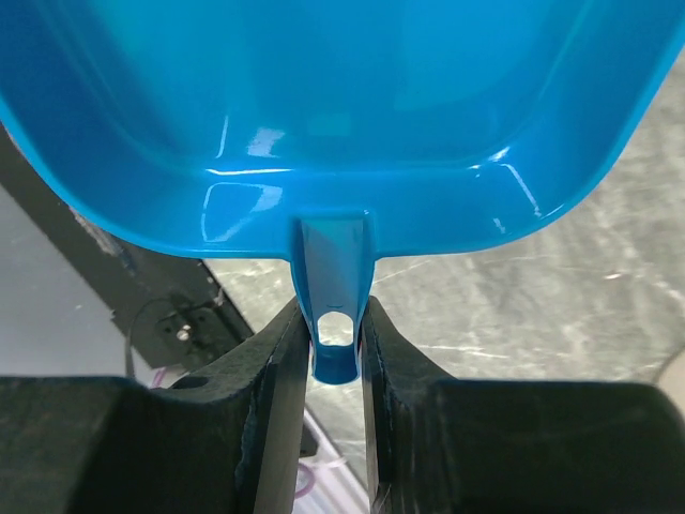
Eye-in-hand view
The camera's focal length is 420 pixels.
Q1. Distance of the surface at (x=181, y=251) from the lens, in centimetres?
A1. ~9.5 cm

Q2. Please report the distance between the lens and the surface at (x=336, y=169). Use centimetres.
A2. ~10.9 cm

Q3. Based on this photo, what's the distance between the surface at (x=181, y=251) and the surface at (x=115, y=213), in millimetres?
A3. ~16 mm

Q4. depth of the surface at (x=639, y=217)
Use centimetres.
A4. ~26.2 cm

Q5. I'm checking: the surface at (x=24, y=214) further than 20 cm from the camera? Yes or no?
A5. yes

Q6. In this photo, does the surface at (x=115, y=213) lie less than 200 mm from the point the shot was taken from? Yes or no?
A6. yes

